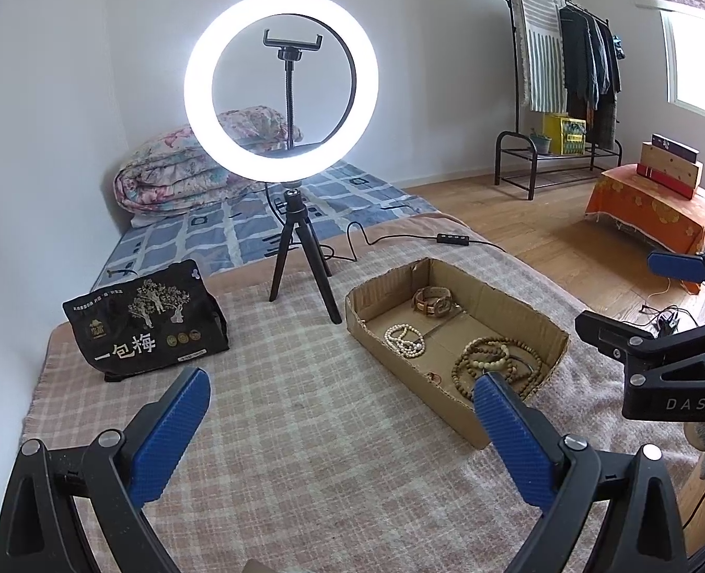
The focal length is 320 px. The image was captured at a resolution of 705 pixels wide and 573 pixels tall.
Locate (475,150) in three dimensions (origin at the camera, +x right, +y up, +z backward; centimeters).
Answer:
(88.9, 95.9, -203.8)

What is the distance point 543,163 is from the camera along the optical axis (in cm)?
212.2

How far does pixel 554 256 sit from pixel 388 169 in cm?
112.9

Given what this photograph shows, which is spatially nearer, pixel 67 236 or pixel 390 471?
pixel 390 471

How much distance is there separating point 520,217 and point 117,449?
1797mm

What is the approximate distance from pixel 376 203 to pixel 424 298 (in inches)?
19.92

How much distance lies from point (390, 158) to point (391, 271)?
1596mm

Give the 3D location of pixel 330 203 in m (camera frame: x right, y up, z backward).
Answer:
(-0.068, 0.254, -0.964)

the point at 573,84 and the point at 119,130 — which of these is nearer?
the point at 119,130

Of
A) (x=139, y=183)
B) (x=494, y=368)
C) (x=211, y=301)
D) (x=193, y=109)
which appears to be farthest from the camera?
(x=139, y=183)

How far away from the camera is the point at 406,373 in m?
0.347

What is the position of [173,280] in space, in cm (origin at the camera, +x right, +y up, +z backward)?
(-23.9, 0.7, -38.3)

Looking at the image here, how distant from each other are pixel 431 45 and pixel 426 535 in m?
2.186

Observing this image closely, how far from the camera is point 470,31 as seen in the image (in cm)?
153.2

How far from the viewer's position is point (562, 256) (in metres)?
1.178

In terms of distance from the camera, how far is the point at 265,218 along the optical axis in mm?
924

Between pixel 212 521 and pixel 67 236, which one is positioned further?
pixel 67 236

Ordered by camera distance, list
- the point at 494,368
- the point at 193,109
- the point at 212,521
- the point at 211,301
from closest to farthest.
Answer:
the point at 212,521, the point at 193,109, the point at 494,368, the point at 211,301

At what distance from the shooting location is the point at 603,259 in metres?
1.124

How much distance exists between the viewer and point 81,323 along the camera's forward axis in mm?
346

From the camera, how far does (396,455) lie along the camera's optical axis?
29.8 cm

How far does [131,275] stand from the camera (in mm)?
727

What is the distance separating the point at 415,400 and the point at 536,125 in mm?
2279
